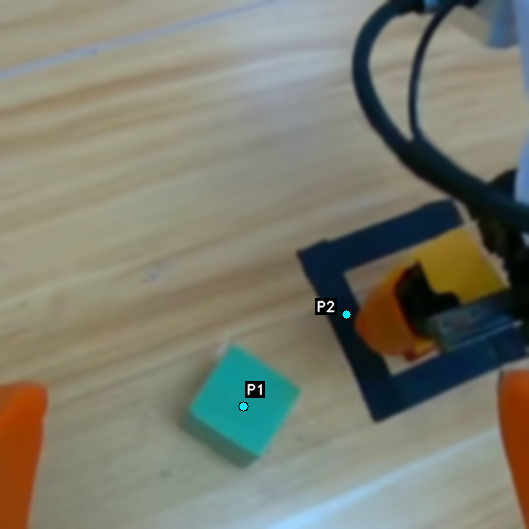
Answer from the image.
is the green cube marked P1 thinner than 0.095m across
Yes
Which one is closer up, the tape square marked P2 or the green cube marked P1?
That's the green cube.
